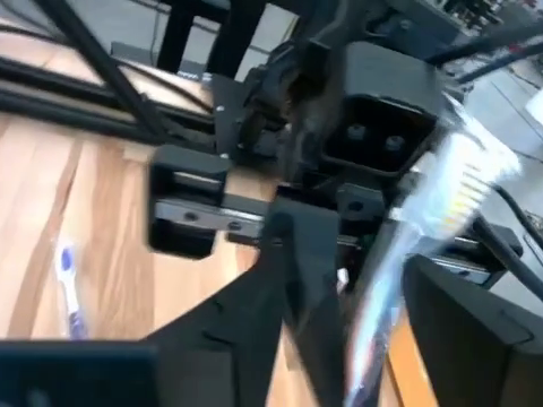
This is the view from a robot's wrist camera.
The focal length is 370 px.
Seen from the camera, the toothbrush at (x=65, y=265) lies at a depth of 324 mm.
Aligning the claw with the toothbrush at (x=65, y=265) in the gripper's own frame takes 231 mm to the left and 108 mm down.
